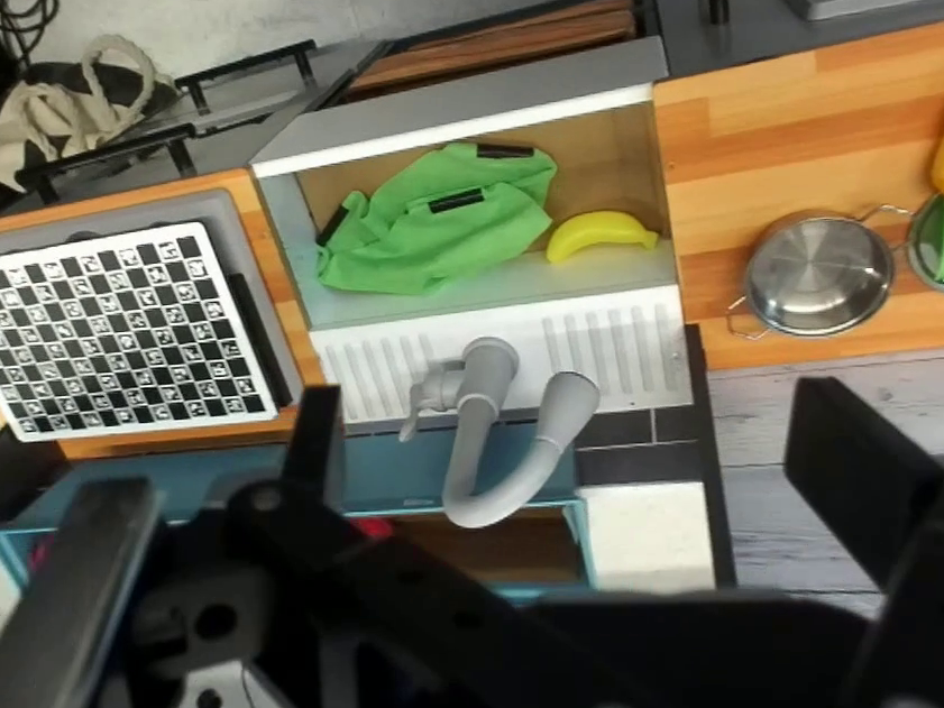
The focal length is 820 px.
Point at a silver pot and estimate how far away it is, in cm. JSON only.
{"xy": [822, 259], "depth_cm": 61.1}
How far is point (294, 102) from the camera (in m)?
0.930
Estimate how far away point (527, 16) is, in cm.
108.1
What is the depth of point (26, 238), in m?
0.795
